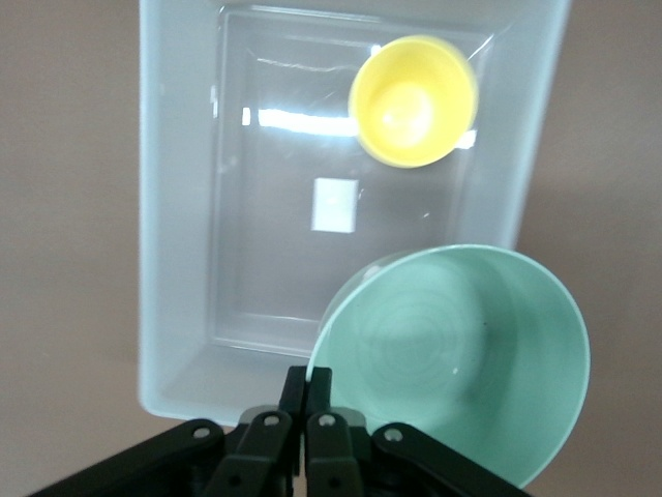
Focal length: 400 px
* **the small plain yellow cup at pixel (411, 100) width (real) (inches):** 3.0
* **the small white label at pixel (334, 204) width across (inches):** 1.5
